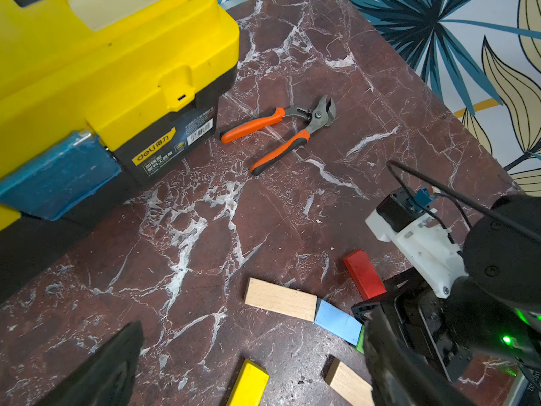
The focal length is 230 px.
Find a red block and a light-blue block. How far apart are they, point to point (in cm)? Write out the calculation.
Red block: pixel (361, 269), depth ≈ 31.0 cm
Light-blue block: pixel (334, 320), depth ≈ 28.6 cm
Difference across the image ≈ 7.0 cm
Depth difference = 31.0 − 28.6 = 2.4 cm
Straight-line distance = √(difference across the image² + depth difference²) = √(7.0² + 2.4²) = 7.4 cm
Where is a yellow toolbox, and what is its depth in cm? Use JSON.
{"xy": [50, 76], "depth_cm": 13.0}
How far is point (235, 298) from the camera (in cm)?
28.6
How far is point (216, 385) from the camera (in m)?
0.259
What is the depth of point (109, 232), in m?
0.280
